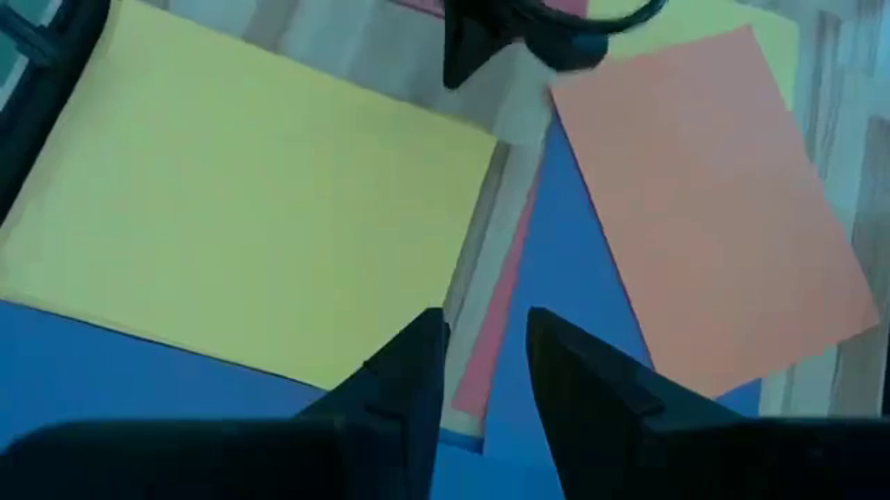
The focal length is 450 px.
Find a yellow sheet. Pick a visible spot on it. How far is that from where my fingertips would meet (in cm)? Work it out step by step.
Where the fingertips would meet: at (490, 333), depth ≈ 11.0 cm
Yellow sheet: at (237, 224), depth ≈ 33.6 cm
Ahead = object depth - fingertip depth = 33.6 - 11.0 = 22.6 cm
Right of the fingertips ≈ -16.8 cm
Down from the fingertips ≈ -4.2 cm
Total distance = √(ahead² + right² + down²) = √(22.6² + (-16.8)² + (-4.2)²) = 28.5 cm
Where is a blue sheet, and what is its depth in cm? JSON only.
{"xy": [570, 282], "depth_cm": 37.3}
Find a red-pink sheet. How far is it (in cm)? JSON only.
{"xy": [474, 388], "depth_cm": 34.7}
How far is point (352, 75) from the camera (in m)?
0.37
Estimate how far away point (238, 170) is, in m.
0.34
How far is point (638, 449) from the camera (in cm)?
5.7
